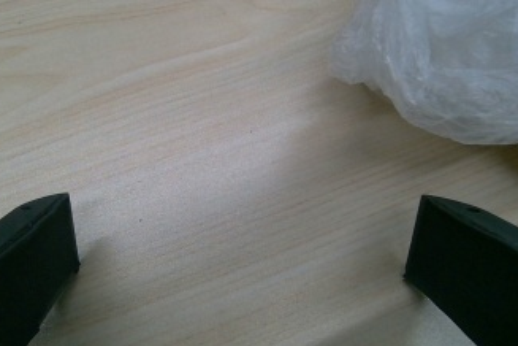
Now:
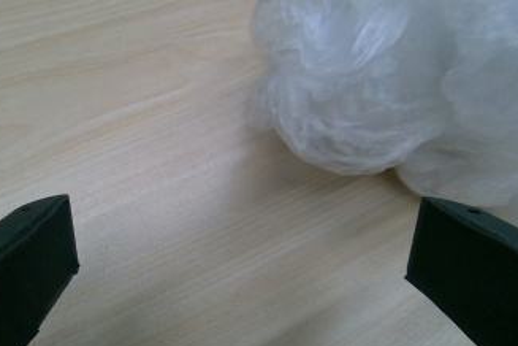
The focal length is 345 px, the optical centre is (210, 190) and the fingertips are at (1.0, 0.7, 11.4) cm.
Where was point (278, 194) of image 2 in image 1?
[357, 170]
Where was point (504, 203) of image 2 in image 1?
out of view
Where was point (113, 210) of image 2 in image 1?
[150, 177]
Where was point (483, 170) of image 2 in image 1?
out of view
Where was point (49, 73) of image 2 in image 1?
[88, 19]
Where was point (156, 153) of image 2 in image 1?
[206, 113]
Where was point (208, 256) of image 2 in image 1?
[265, 241]
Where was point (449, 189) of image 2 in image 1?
out of view
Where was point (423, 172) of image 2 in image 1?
out of view
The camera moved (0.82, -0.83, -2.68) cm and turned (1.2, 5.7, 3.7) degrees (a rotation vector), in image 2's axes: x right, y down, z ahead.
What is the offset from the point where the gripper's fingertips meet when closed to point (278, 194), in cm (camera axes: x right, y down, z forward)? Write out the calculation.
Match in image 1: (357, 170)
Lens distortion: small
Corrected for the turn = (357, 170) rotated by (-1.2, -5.7, -3.7) degrees = (317, 170)
Shift in x = 317 − 278 = 39 px
Pixels from centre = 317 − 210 = 107 px
Depth = (focal length × move right − pixels from centre × move ahead) ÷ shift = (345 × 0.82 − 107 × (-2.68)) ÷ 39 = (282.9 − (-286.76)) ÷ 39 = 569.66 ÷ 39 = 14.6 cm
Right of the camera = (x − centre x) × depth ÷ focal length = (278 − 210) × 14.6 ÷ 345 = 2.9 cm
Down from the camera = (y − centre y) × depth ÷ focal length = (194 − 190) × 14.6 ÷ 345 = 0.2 cm
From the fingertips = (right, down, depth) − fingertips = (2.9, 0.2, 14.6) − (1.0, 0.7, 11.4) = (1.9, -0.5, 3.2) cm
Between the fingers? no
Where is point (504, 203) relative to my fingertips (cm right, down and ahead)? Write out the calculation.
Match in image 1: out of view, so can't triangulate
Estimated depth ≈ 12.5 cm
Right of the camera ≈ 10.8 cm
Down from the camera ≈ 0.5 cm
From the fingertips = (right, down, depth) − fingertips = (10.8, 0.5, 12.5) − (1.0, 0.7, 11.4) = (9.8, -0.2, 1.1) cm
Between the fingers? no
